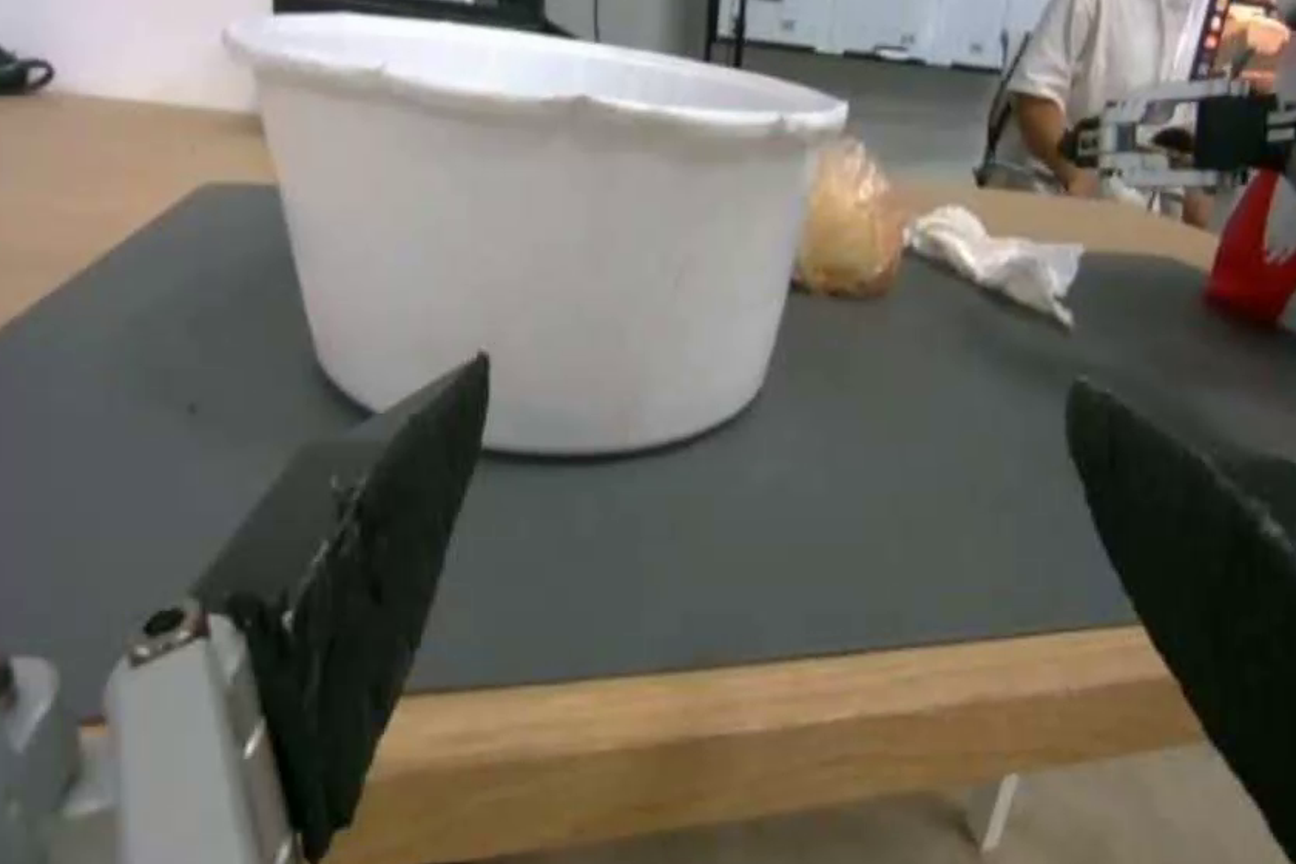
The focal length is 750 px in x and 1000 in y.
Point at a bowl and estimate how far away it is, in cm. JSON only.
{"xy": [548, 232], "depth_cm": 22.5}
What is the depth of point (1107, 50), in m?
1.842
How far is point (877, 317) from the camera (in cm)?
45.3
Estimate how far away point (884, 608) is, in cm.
22.5
